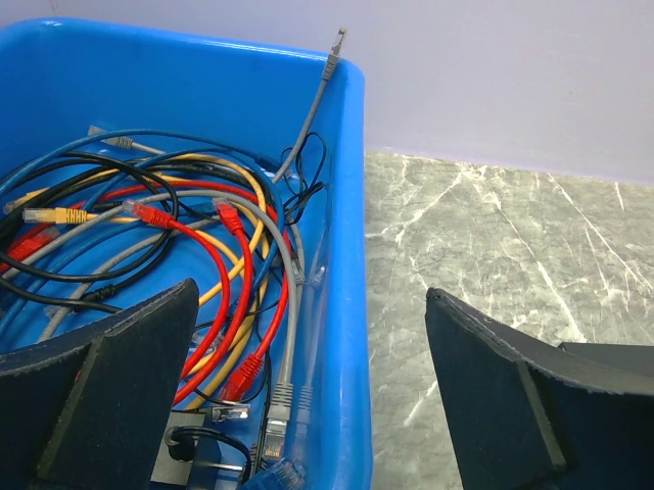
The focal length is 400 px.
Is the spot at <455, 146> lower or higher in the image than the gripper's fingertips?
Higher
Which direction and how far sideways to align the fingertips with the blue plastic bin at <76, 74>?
Left 23.2 cm
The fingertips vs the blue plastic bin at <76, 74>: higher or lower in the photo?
Lower
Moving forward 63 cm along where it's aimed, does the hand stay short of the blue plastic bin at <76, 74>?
No
